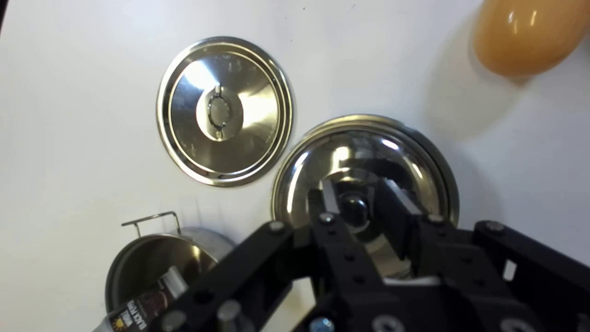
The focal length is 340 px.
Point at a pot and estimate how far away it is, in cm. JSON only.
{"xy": [142, 258], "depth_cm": 24.0}
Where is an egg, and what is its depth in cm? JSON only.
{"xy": [528, 37], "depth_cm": 14.2}
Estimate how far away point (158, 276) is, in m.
0.25
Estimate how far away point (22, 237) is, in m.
0.30
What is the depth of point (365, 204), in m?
0.18
